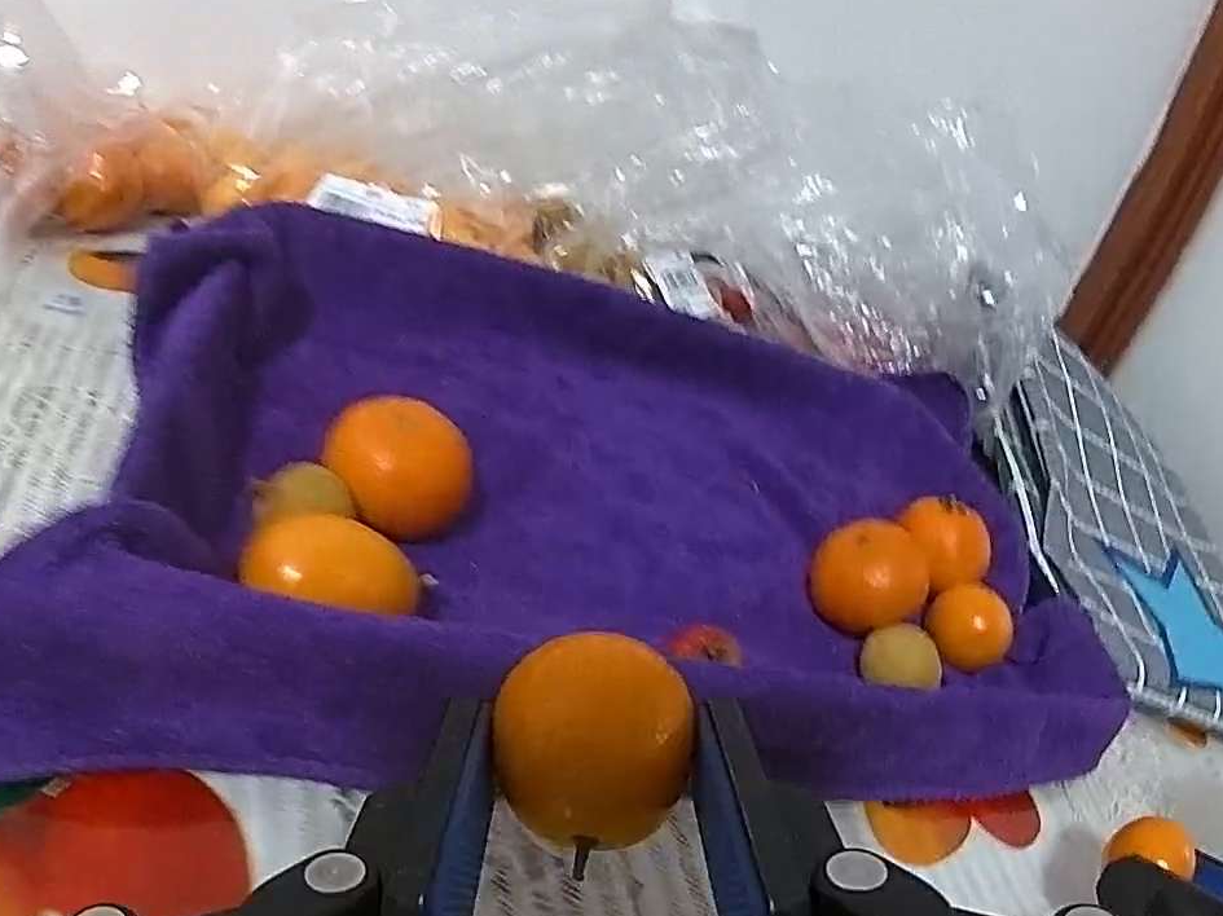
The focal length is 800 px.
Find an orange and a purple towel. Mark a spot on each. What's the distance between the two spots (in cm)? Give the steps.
Orange: pixel (592, 741), depth ≈ 10.7 cm
Purple towel: pixel (605, 423), depth ≈ 30.7 cm
Gap in the image plane ≈ 6.8 cm
Depth gap = 30.7 − 10.7 = 20.0 cm
Straight-line distance = √(gap in the image plane² + depth gap²) = √(6.8² + 20.0²) = 21.1 cm
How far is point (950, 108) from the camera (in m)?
0.323
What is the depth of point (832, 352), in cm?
41.5
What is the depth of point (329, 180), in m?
0.327
